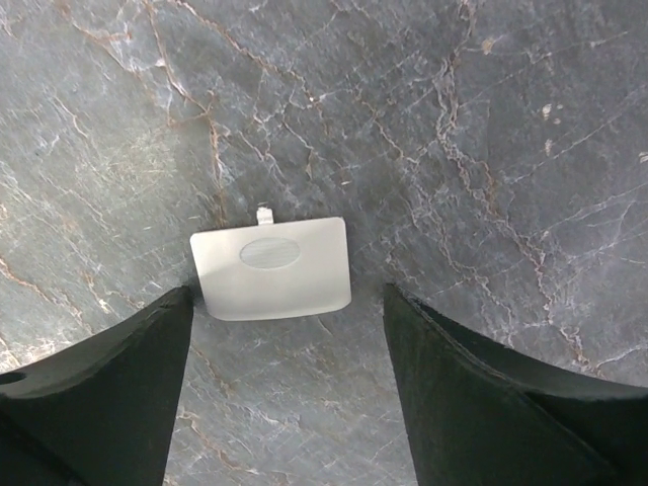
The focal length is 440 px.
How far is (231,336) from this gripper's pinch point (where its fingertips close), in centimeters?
3.0

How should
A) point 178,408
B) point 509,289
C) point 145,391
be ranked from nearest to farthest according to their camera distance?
point 145,391, point 509,289, point 178,408

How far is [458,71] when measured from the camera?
118 mm

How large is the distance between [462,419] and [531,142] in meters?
0.084

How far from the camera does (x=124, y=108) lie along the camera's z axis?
11.7 centimetres

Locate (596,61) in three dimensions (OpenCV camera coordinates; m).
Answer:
(0.071, -0.047, 0.119)

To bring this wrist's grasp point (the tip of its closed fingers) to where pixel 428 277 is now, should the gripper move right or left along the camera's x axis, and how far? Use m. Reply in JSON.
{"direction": "right", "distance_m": 0.048}

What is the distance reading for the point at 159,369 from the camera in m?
0.107

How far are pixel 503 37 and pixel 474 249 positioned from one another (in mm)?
63

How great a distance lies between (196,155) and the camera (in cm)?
12.5

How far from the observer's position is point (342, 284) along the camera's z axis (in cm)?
14.3

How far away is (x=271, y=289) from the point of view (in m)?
0.143

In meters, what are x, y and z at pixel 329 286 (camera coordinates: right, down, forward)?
(0.001, 0.014, 0.143)

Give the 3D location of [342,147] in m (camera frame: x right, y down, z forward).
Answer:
(0.005, -0.027, 0.126)

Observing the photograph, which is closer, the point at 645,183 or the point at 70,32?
the point at 70,32

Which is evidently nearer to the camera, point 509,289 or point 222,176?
point 222,176

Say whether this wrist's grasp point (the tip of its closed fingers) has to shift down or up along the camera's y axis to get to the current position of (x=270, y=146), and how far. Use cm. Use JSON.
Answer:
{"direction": "up", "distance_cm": 4.5}

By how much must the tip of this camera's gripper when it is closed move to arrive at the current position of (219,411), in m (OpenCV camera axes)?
(-0.032, 0.054, 0.033)

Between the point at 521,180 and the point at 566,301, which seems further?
the point at 566,301

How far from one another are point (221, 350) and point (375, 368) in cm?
6.0

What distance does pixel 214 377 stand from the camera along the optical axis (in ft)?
0.563

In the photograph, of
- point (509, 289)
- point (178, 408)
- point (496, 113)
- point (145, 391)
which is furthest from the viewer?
point (178, 408)

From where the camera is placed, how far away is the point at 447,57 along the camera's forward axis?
116 mm

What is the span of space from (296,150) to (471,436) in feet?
0.276

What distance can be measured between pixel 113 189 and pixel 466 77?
10.6 cm

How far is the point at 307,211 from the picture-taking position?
0.447ft

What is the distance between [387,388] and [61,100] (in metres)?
0.152
